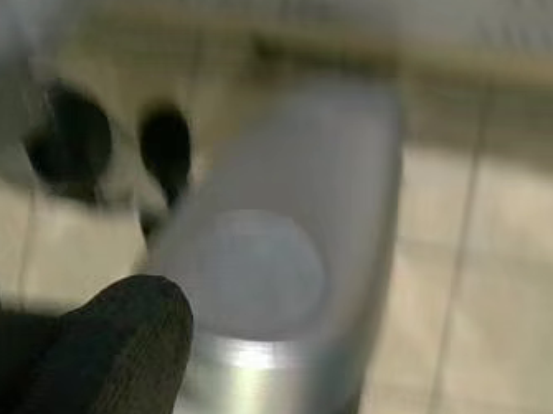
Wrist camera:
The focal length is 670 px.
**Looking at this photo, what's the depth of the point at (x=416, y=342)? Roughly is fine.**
~0.74m

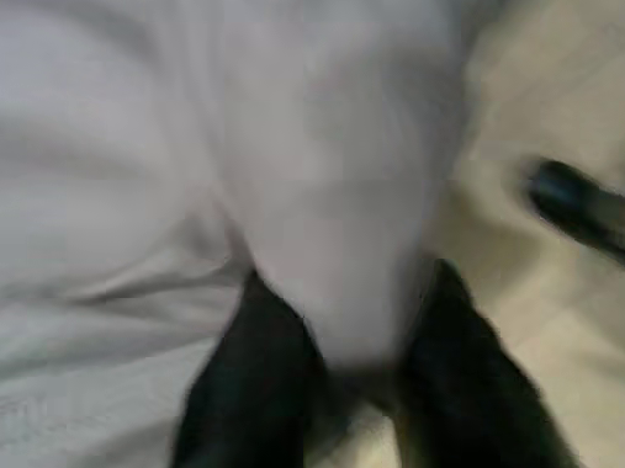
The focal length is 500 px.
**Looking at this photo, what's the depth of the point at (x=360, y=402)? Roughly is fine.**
~0.06m

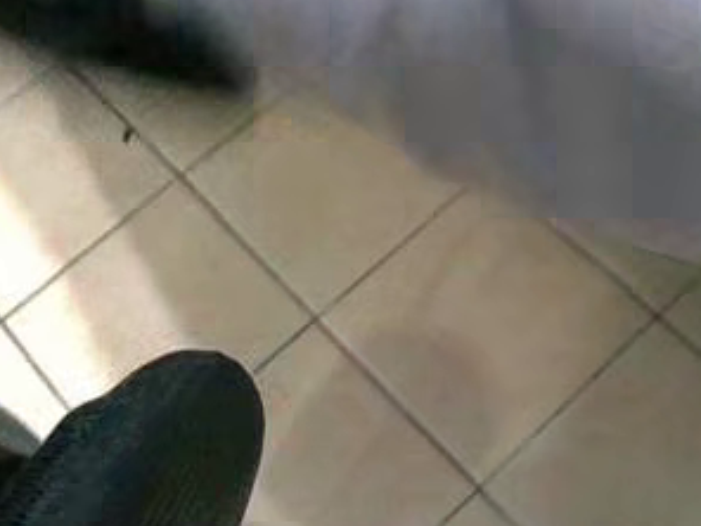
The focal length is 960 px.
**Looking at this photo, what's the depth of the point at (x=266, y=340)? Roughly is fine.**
~0.75m

